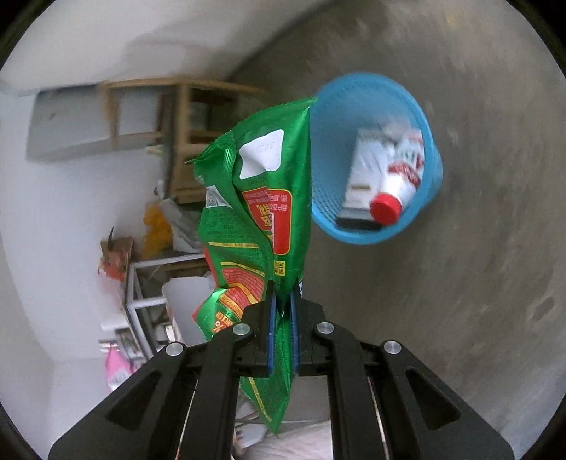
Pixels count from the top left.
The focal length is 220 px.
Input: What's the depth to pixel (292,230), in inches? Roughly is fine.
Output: Estimated at 4 in.
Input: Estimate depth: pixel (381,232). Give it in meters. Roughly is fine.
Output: 0.26 m, roughly.
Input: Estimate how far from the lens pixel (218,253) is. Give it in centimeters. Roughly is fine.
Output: The camera is 17 cm from pixel (218,253).
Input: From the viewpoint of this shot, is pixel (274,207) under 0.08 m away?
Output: no
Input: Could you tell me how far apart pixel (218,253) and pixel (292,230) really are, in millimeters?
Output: 91 mm or so.
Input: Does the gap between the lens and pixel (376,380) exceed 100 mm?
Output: no
